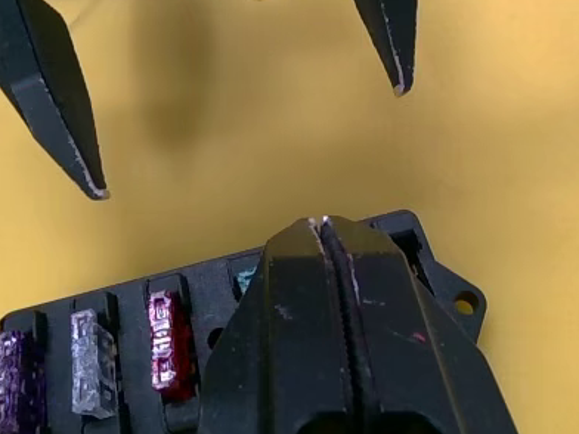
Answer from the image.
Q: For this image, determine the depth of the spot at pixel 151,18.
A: 7.1 inches.
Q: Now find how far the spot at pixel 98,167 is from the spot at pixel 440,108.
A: 3.5 inches.
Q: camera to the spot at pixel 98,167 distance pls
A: 5.2 inches.
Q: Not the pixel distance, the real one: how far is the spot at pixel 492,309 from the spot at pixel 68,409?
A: 3.6 inches.
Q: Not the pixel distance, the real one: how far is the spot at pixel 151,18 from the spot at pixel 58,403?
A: 4.8 inches.
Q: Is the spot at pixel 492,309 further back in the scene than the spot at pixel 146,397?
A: Yep.
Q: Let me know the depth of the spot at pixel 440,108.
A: 6.1 inches.
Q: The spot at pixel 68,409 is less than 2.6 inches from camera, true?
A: Nope.
